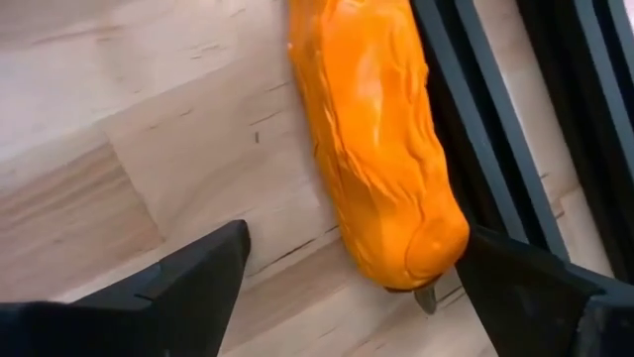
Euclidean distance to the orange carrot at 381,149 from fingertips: 3.4 cm
